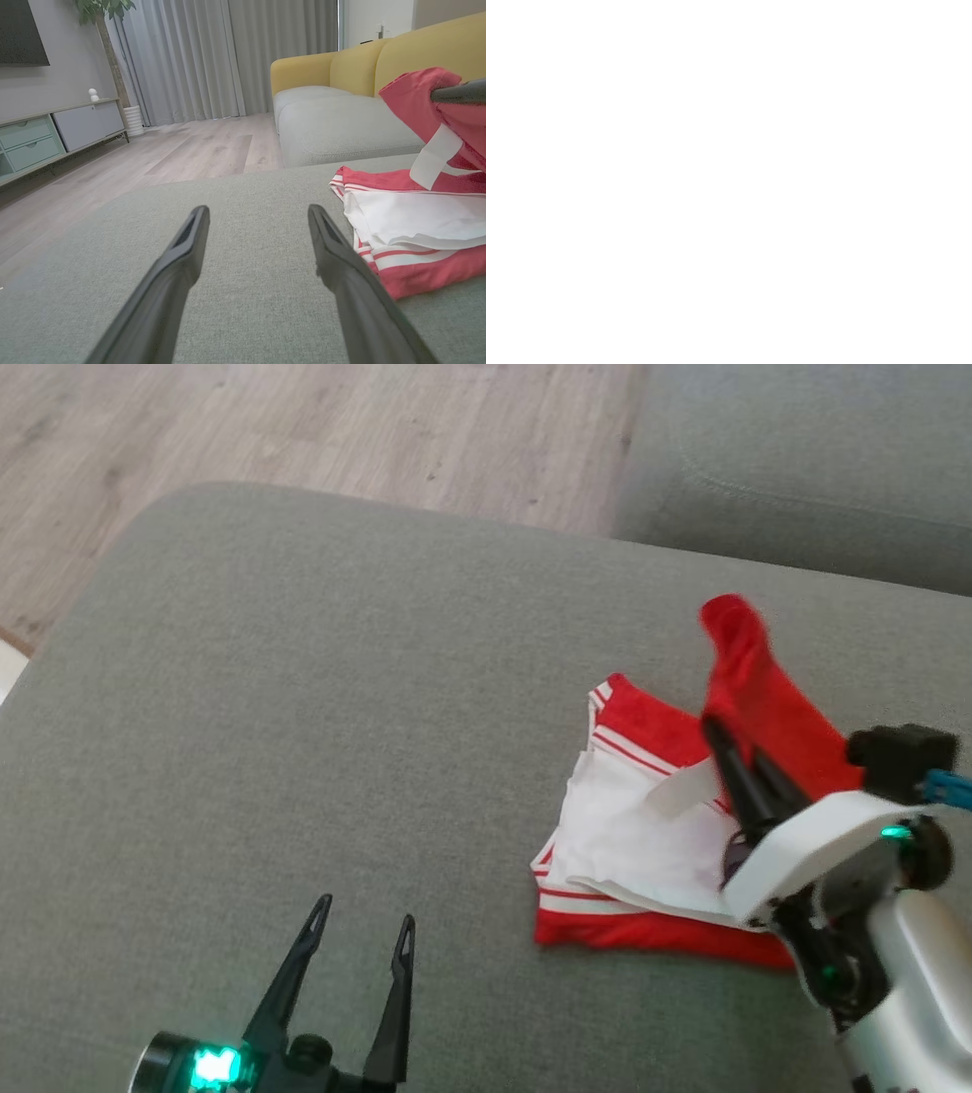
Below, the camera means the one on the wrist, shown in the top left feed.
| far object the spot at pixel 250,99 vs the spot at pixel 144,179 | the spot at pixel 250,99 |
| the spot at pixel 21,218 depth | 1.405 meters |
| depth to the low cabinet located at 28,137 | 1.763 meters |
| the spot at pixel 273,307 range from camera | 0.198 meters |
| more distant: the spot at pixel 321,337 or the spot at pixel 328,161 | the spot at pixel 328,161 |
